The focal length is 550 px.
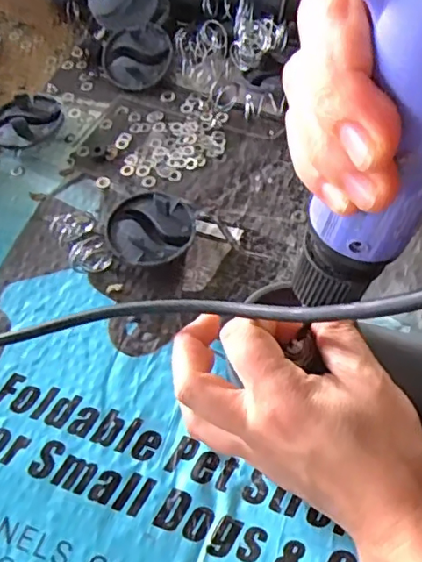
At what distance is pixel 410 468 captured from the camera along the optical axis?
227 mm

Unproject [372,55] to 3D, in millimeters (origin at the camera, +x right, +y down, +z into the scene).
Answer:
(42, -58, 143)

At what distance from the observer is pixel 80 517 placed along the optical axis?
0.955ft

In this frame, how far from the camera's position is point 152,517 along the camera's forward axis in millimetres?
290

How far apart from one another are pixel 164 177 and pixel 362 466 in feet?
0.828

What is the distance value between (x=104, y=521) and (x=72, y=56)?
0.374 metres

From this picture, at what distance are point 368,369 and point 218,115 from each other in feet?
0.844

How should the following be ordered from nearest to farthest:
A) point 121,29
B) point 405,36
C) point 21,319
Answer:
point 405,36 → point 21,319 → point 121,29

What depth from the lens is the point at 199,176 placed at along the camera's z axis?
0.403 m

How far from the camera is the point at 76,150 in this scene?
42.4 cm

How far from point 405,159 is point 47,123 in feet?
1.094

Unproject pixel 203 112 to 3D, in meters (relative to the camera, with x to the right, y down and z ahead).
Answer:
(-0.005, -0.130, 0.432)

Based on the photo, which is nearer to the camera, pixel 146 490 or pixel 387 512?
pixel 387 512

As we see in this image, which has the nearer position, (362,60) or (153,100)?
(362,60)

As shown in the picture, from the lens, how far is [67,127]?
1.435ft

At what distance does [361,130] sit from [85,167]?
1.001 ft

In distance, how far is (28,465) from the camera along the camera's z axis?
0.305 metres

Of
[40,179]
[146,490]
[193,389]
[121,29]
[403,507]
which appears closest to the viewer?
[403,507]

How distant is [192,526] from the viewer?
0.942 feet

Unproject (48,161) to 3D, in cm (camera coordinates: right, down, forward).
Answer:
(-12.1, -8.9, 42.2)

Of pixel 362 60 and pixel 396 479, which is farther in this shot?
pixel 396 479

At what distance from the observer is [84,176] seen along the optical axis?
1.352 feet

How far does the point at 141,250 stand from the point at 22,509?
16.3 centimetres
